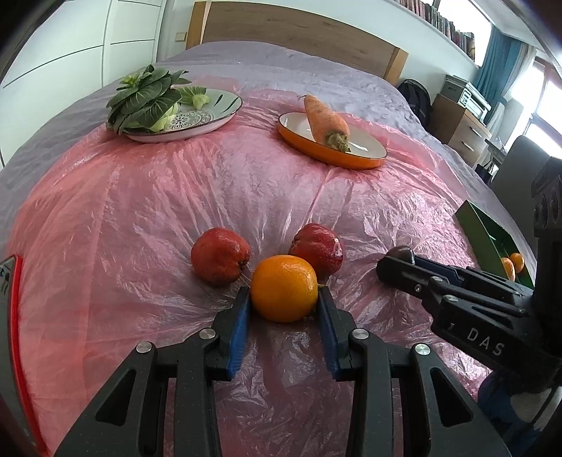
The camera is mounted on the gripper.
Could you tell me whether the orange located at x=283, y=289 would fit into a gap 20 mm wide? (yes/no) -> no
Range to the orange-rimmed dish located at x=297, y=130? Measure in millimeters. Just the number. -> 270
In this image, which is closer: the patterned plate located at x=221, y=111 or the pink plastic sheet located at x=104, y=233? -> pink plastic sheet
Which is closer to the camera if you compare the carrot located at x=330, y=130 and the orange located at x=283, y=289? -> orange
